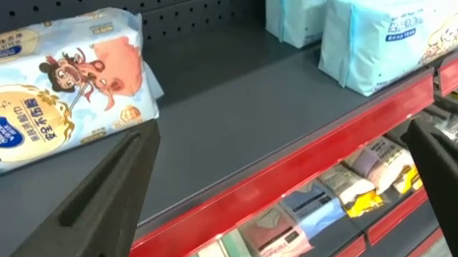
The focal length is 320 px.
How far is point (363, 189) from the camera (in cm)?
77.6
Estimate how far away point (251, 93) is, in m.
0.41
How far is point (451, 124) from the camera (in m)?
0.90
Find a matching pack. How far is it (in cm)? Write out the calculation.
Location: (39, 89)
Edge pixels: (23, 27), (56, 153)
Size in the image = √((56 − 23)² + (153 − 27)²) = 130 px
Real size ≈ 12.1 cm
Distance from the camera = focal length × real size ÷ size in the image = 320 × 12.1 ÷ 130 = 29.8 cm
